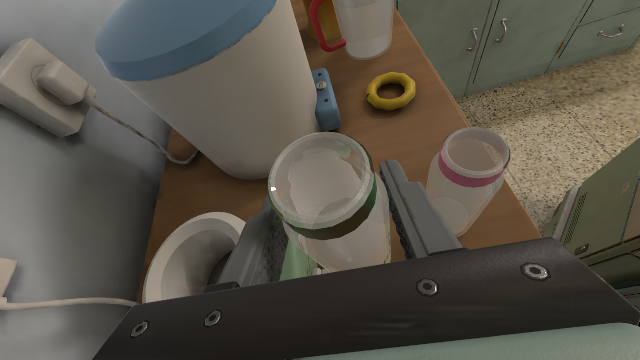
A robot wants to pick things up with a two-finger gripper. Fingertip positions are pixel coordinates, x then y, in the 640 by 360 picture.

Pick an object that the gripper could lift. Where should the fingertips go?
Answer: [[361, 97], [421, 91]]

